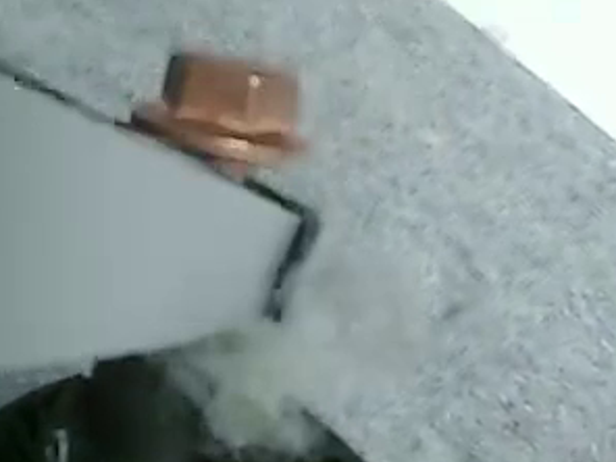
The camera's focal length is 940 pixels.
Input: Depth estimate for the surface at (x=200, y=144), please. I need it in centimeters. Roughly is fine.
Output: Close to 9 cm.
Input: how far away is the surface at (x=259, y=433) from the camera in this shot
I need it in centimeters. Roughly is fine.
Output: The camera is 11 cm from the surface at (x=259, y=433).
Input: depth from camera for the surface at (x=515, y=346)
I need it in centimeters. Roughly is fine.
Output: Roughly 32 cm.
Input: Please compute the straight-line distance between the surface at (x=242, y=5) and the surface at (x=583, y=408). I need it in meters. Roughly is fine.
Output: Looks like 0.20 m.
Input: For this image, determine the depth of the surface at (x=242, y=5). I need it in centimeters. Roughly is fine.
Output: Depth: 38 cm.
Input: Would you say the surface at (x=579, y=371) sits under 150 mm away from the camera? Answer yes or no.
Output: No
